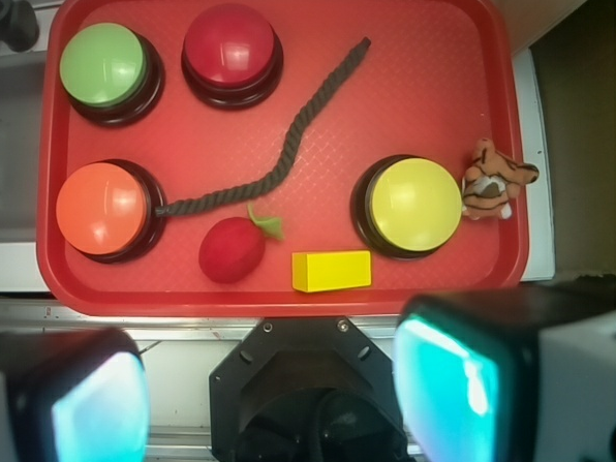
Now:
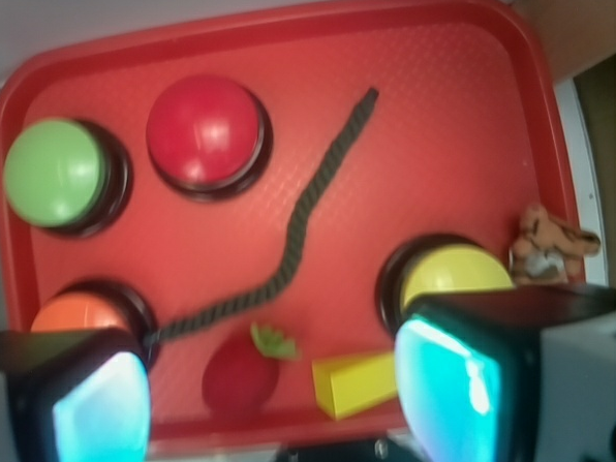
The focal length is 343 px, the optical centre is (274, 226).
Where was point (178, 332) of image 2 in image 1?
[183, 212]
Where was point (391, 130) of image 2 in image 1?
[377, 73]
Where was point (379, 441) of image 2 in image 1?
[342, 321]
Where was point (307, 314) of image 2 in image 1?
[293, 209]
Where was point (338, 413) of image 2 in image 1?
[310, 290]
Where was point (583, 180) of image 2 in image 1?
[533, 138]
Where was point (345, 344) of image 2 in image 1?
[322, 238]
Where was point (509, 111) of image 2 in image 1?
[474, 73]
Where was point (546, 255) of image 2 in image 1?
[490, 177]
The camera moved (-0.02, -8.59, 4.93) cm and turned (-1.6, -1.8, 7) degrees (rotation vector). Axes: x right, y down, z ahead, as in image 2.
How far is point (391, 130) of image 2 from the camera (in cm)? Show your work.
Match in image 1: (377, 73)
Lens distortion: small
Without the rotation = (377, 73) rotated by (1.6, 1.8, -7) degrees = (370, 47)
Disparity in y = 47 − 130 = -83 px
Pixels from centre = 47 − 226 = -179 px
Depth = (focal length × move down − pixels from centre × move ahead) / disparity = (343 × (-8.59) − (-179) × 4.93) / (-83) = (-2946.37 − (-882.47)) / (-83) = -2063.9 / (-83) = 24.9 cm
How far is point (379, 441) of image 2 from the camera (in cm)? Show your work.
Match in image 1: (342, 321)
Lens distortion: too large to triangulate
Depth ≈ 22.5 cm
